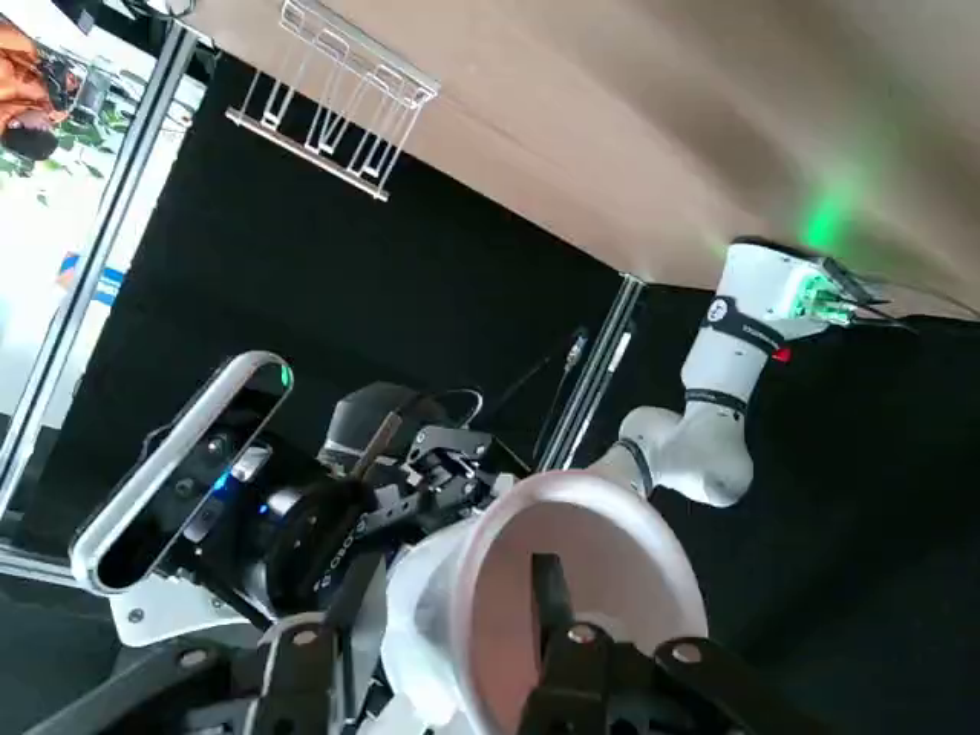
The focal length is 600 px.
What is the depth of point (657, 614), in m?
0.20
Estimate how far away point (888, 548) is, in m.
0.82
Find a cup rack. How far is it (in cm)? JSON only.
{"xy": [372, 91], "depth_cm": 97.9}
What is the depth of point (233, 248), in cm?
133.6
